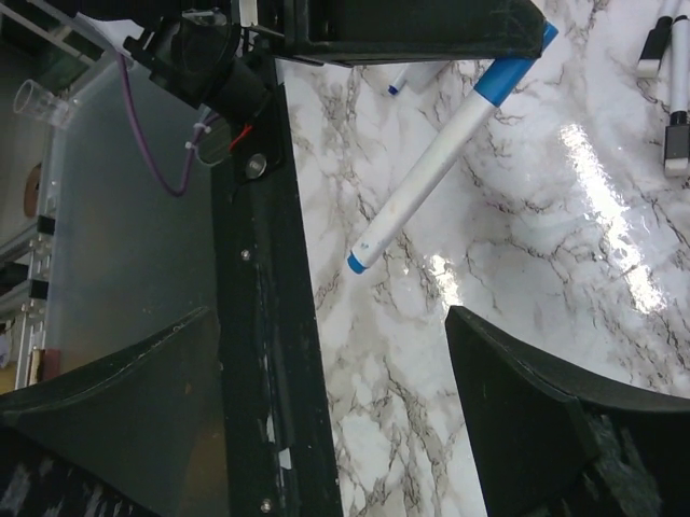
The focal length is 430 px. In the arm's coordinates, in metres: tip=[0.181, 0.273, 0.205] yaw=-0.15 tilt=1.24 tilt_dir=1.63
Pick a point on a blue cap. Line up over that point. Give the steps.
Blue cap: pixel (353, 263)
Going straight down, the gripper lands at: (477, 355)
Error right in the image ≈ -0.013 m
Error up in the image ≈ 0.031 m
Image right, in the arm's axes = (cos(yaw), sin(yaw)) = (cos(-0.15), sin(-0.15)) = (0.989, -0.149)
Image up, in the arm's axes = (-sin(yaw), cos(yaw)) = (0.149, 0.989)
Move = error right · image right + error up · image up = -0.013 · (0.989, -0.149) + 0.031 · (0.149, 0.989) = (-0.008, 0.033) m
Target = tip + move = (0.181, 0.273) + (-0.008, 0.033) = (0.173, 0.306) m
Length of the move = √((-0.008)² + 0.033²) = 0.034 m
Lined up before the move (within 0.02 m)? 0.034 ≥ 0.02, so no
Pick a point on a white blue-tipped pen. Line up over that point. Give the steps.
White blue-tipped pen: pixel (504, 74)
Going straight down, the gripper lands at: (477, 355)
Error right in the image ≈ 0.067 m
Error up in the image ≈ 0.081 m
Image right, in the arm's axes = (cos(yaw), sin(yaw)) = (cos(-0.15), sin(-0.15)) = (0.989, -0.149)
Image up, in the arm's axes = (-sin(yaw), cos(yaw)) = (0.149, 0.989)
Move = error right · image right + error up · image up = 0.067 · (0.989, -0.149) + 0.081 · (0.149, 0.989) = (0.078, 0.070) m
Target = tip + move = (0.181, 0.273) + (0.078, 0.070) = (0.259, 0.343) m
Length of the move = √(0.078² + 0.070²) = 0.105 m
Lined up before the move (within 0.02 m)? 0.105 ≥ 0.02, so no
